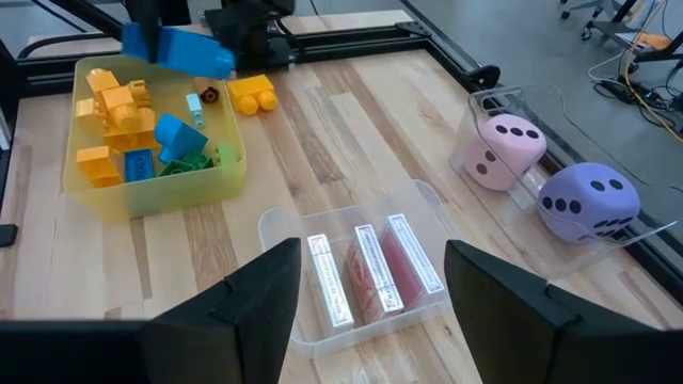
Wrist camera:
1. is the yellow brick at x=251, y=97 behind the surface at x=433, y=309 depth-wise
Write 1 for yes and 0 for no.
1
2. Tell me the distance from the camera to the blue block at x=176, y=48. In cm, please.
30.2
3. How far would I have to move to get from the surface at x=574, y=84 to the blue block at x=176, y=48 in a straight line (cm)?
305.4
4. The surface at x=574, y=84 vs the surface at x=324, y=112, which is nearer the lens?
surface at x=324, y=112
